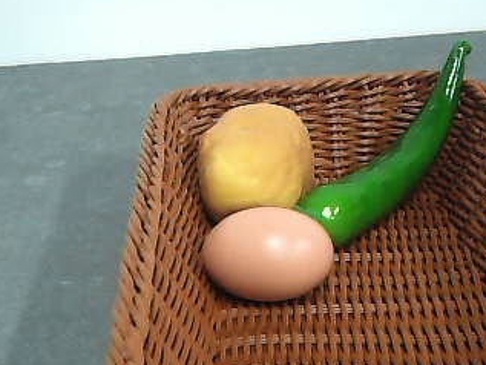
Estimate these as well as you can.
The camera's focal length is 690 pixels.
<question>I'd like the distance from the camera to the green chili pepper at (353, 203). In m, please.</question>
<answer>0.349 meters.</answer>
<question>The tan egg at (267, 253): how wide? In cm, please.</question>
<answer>5.9 centimeters.</answer>
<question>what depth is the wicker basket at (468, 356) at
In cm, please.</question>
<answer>29.1 centimeters.</answer>
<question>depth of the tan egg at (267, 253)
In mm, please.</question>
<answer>306 millimeters.</answer>
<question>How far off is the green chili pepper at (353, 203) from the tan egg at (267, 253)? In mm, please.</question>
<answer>70 millimeters.</answer>
